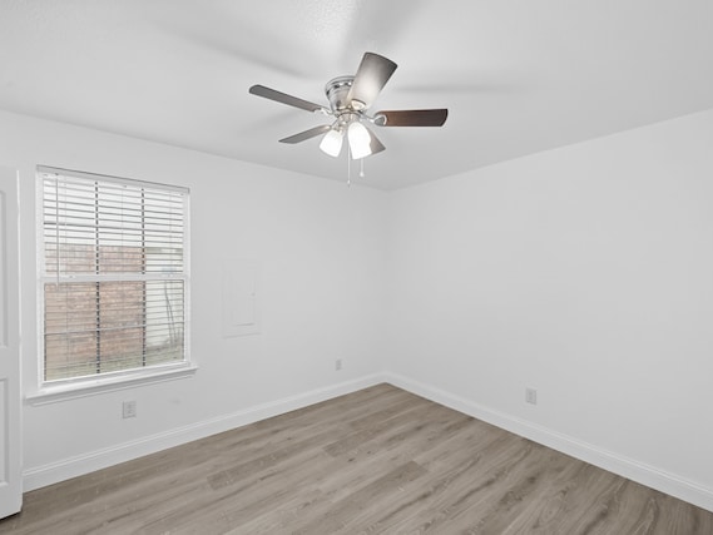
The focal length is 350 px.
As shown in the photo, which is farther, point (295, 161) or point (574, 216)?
point (295, 161)

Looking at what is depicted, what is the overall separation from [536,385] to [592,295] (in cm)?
90

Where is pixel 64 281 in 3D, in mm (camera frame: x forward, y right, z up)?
(2505, -2021, -95)

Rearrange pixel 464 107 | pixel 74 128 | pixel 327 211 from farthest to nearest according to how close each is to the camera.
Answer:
1. pixel 327 211
2. pixel 74 128
3. pixel 464 107

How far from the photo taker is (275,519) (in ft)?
6.82

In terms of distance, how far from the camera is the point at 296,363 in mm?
3647

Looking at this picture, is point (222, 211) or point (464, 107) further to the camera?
point (222, 211)

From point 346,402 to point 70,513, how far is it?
2267mm

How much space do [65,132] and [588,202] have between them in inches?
149

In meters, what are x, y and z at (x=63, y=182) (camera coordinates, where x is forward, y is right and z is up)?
(2.51, -2.03, 0.59)

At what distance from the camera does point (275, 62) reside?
5.55ft

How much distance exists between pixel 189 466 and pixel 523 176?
3.54 metres

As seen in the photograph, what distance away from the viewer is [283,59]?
167cm

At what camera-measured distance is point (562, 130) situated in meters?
2.45

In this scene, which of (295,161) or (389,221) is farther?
(389,221)

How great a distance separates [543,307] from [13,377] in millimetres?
3662

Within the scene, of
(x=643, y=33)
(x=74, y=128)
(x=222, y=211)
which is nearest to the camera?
(x=643, y=33)

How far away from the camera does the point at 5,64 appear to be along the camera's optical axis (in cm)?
176

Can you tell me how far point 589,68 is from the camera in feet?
5.52

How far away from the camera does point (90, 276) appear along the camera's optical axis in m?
2.60

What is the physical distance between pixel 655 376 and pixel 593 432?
63 cm

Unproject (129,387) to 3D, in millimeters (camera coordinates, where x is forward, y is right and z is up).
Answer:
(2708, -1705, -908)

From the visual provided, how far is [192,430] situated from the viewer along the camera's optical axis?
298cm
